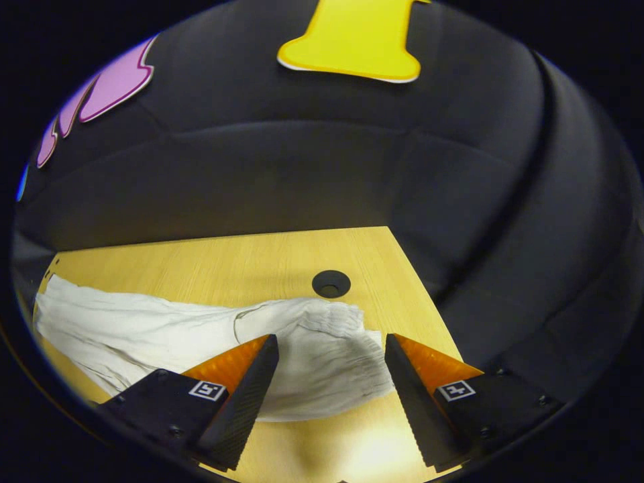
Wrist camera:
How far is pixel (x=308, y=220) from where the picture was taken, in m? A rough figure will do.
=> 0.35 metres.
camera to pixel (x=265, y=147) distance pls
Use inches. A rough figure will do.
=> Looks like 9 inches.
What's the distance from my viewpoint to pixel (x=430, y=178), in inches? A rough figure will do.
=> 12 inches.
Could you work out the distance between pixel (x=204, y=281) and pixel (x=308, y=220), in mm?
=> I get 194 millimetres.
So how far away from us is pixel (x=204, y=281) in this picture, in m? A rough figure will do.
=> Estimated at 0.27 metres.
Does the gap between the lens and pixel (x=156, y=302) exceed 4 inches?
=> yep
